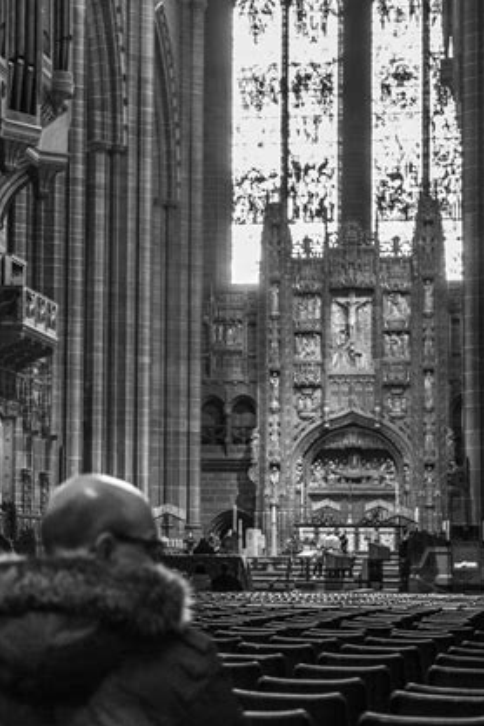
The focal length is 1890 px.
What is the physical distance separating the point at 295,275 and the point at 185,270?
3524 mm

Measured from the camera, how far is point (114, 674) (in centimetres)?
458

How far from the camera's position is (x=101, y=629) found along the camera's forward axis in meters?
4.50

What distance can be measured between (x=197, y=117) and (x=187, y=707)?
56.6 meters

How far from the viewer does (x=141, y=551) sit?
15.5ft

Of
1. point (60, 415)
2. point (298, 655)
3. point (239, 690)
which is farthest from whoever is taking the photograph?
point (60, 415)

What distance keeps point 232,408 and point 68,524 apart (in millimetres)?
54250

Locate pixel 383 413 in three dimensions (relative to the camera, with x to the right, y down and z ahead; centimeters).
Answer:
(422, 150, 5660)

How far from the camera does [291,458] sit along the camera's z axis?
56.7m

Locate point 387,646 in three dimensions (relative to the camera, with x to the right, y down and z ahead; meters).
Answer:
(0.90, 1.77, 11.89)

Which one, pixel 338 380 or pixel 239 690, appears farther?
pixel 338 380

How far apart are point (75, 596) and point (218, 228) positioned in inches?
2240

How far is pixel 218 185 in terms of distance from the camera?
6155cm

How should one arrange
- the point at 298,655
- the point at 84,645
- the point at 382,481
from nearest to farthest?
1. the point at 84,645
2. the point at 298,655
3. the point at 382,481

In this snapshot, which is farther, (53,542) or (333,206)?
(333,206)

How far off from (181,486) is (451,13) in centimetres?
1882

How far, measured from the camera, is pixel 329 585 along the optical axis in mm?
43061

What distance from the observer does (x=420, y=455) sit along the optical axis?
55.9 metres

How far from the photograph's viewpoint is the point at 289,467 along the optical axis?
2235 inches

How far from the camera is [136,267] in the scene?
2123 inches

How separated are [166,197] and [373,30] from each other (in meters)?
9.13

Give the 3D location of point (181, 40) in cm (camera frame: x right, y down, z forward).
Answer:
(-193, -1039, 6088)

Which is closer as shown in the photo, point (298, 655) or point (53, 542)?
point (53, 542)
